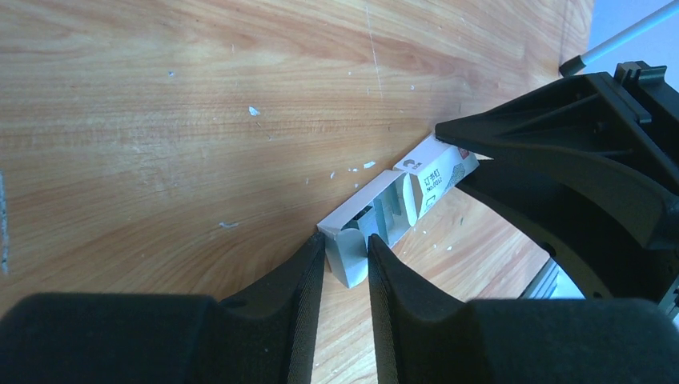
Q: For the next grasp on the box at [385, 208], shift left or shift right? Format: JSON
A: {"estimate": "right"}
Q: how much further forward from fingertips to the box at [385, 208]
I need it in cm. Format: JSON
A: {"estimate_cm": 2.0}
